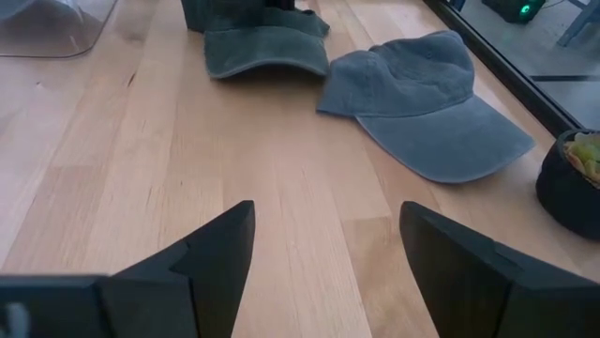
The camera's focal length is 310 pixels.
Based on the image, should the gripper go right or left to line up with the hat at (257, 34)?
Left

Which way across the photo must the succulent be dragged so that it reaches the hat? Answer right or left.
Left

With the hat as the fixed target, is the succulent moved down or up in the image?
Up

